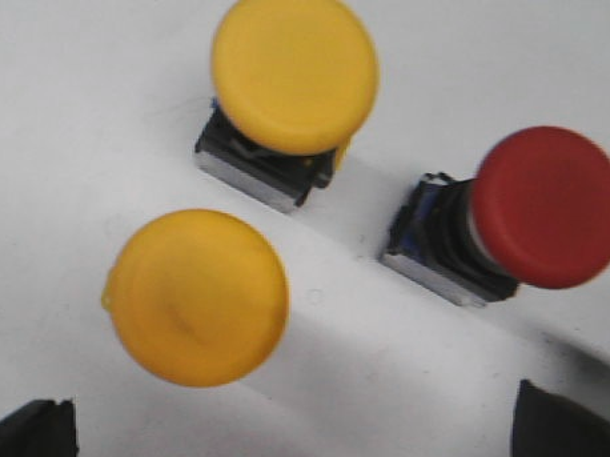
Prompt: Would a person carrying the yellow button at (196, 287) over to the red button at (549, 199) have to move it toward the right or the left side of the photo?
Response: right

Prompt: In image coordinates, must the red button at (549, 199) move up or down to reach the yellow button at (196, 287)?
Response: down

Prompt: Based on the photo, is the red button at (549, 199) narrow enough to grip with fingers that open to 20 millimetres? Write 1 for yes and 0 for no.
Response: 0

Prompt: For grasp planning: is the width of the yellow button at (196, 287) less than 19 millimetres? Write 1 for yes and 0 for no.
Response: 0

